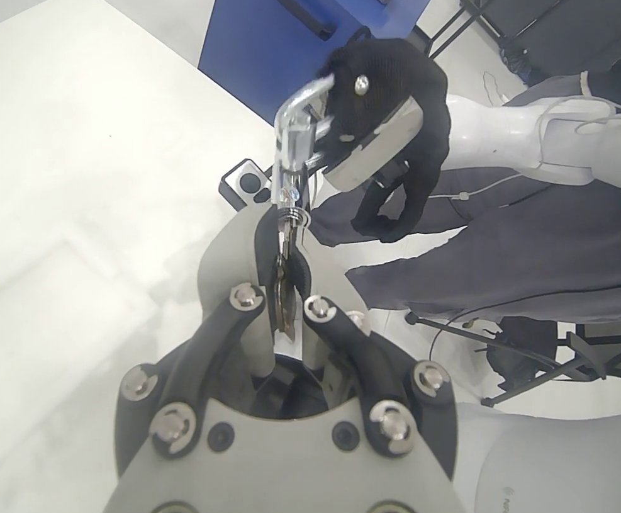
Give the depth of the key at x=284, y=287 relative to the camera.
about 122 millimeters
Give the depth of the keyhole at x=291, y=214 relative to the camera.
about 124 millimeters
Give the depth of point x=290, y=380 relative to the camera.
about 894 millimeters
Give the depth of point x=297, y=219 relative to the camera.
about 125 millimeters
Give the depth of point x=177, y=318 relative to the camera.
about 410 millimeters
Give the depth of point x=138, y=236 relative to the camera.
about 414 millimeters
